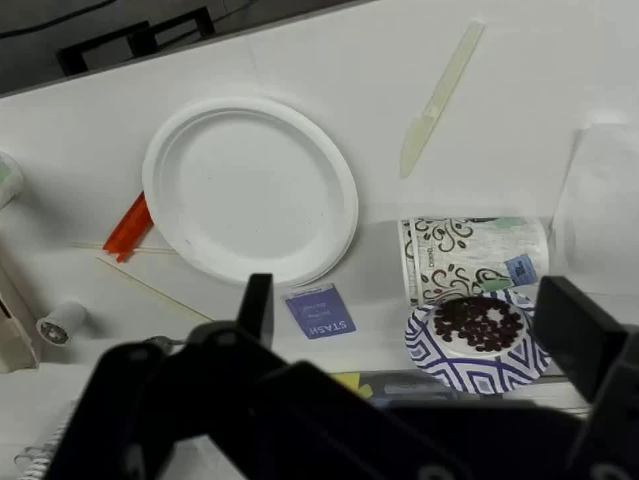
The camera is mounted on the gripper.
How broad is the purple packet at (320, 312)? Use a full sentence.
For the purple packet at (320, 312), the width is 6.5 cm.
